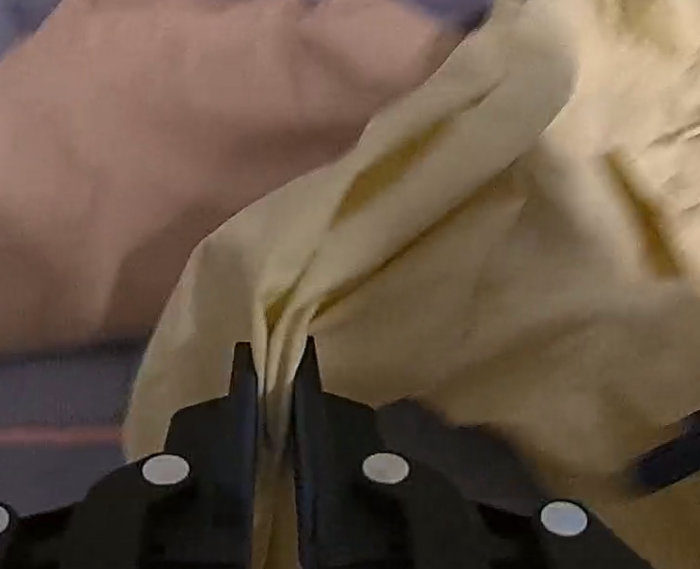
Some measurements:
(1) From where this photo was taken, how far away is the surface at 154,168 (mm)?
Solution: 259
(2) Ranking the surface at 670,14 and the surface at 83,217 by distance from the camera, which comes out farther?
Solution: surface at 670,14
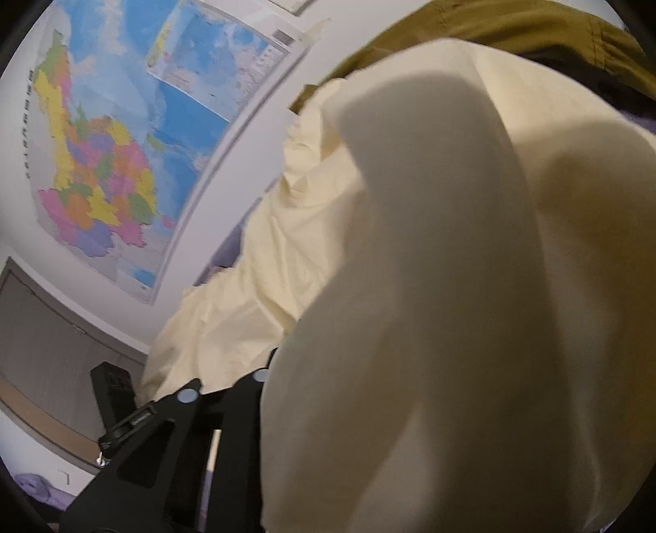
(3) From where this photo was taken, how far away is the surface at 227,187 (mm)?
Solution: 348
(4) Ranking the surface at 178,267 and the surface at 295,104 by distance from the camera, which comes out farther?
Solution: surface at 178,267
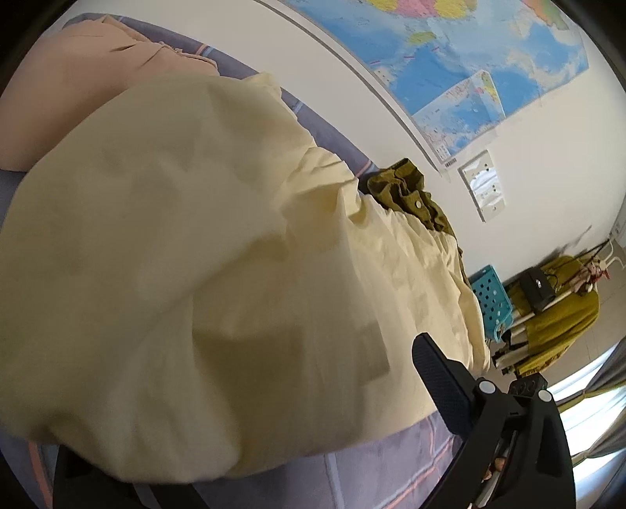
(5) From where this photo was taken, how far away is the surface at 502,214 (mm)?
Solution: 515
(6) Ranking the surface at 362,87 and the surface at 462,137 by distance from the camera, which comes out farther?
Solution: surface at 462,137
